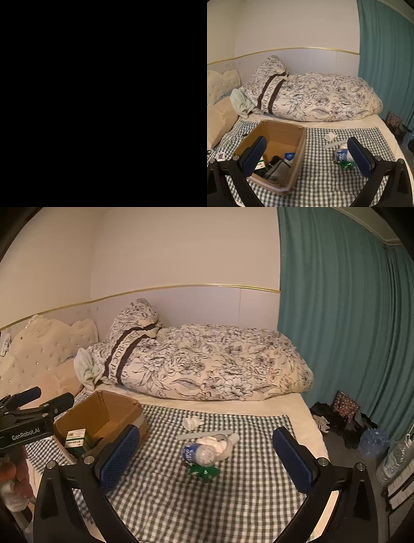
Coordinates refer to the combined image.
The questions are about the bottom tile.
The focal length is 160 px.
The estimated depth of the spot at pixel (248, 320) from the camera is 123.8 centimetres.
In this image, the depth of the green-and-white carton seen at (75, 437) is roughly 35.1 centimetres.
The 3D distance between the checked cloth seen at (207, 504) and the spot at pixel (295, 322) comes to 143.1 centimetres.
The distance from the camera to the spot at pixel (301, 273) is 95.3 centimetres.
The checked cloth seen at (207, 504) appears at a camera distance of 31.1 centimetres.
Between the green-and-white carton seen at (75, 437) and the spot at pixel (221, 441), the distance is 47.4 centimetres.
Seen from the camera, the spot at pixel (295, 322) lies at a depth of 118.2 centimetres.
